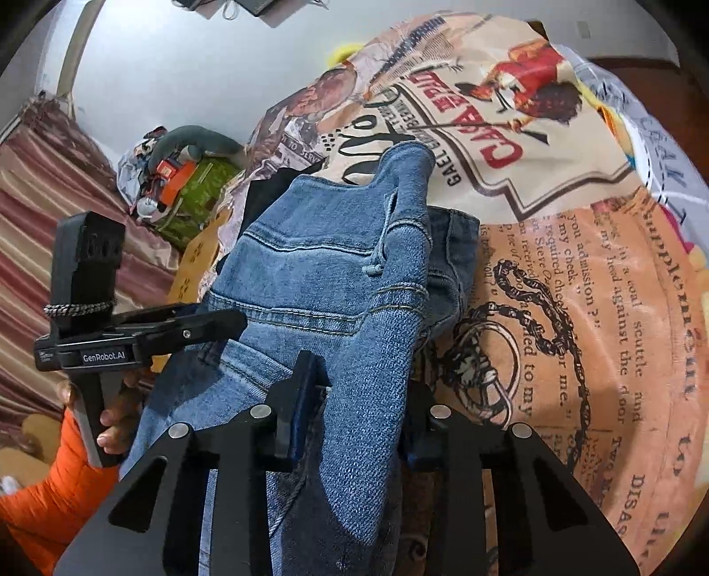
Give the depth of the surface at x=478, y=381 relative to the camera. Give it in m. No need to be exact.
Depth: 0.12 m.

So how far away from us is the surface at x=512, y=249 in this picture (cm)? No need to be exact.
Its depth is about 18 cm.

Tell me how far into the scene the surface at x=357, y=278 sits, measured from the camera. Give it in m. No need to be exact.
Close to 0.14 m.

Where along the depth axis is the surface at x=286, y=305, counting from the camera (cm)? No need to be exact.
15 cm from the camera.

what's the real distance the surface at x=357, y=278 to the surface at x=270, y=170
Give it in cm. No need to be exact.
Close to 56 cm.

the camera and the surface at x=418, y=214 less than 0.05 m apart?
Nope

